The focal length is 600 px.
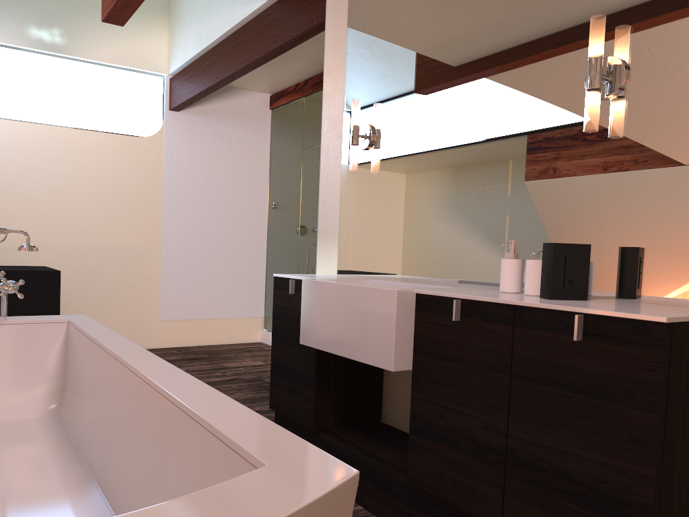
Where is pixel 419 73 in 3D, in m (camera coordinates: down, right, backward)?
(-0.89, 0.32, -2.52)

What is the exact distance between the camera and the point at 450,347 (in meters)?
1.82

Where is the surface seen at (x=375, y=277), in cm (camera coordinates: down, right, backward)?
(-2, 14, -275)

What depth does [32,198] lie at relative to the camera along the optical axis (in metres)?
4.90

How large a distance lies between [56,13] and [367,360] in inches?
180

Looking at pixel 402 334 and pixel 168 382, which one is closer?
pixel 168 382

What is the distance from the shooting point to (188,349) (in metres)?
5.58

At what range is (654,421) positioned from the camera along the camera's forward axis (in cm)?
130

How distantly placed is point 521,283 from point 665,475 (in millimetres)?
765

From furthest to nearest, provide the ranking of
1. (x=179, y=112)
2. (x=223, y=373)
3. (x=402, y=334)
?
(x=179, y=112) > (x=223, y=373) > (x=402, y=334)

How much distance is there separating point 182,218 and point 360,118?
316 cm

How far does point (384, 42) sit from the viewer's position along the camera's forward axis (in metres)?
2.74

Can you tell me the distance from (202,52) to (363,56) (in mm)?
2438

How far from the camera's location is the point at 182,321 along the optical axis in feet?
18.6

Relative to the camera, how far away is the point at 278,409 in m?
2.79

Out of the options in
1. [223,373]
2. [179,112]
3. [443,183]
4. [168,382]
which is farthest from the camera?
[179,112]

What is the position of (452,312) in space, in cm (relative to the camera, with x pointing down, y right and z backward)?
(9, 33, -181)

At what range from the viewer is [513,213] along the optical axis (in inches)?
81.9

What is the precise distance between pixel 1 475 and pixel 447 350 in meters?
1.36

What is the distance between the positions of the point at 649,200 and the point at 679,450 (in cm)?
70

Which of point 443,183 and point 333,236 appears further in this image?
point 333,236

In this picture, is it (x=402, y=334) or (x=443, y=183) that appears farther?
(x=443, y=183)

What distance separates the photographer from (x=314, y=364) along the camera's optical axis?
8.21 ft
